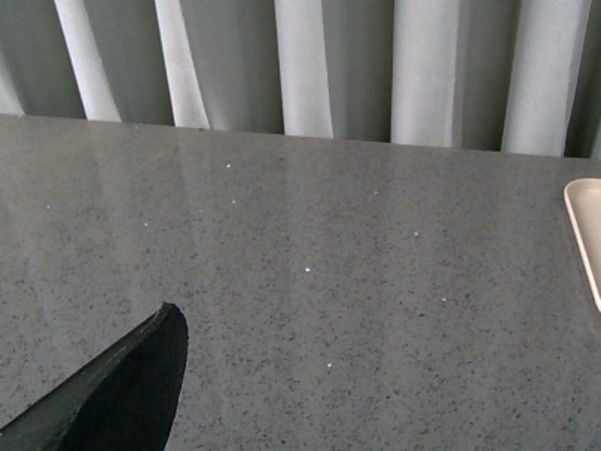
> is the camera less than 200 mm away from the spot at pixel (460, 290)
nope
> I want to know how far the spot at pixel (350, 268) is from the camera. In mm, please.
497 mm
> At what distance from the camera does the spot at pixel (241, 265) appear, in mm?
509 mm
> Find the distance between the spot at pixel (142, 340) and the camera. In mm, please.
90 mm
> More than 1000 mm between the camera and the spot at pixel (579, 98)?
nope
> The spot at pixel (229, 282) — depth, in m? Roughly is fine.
0.49 m
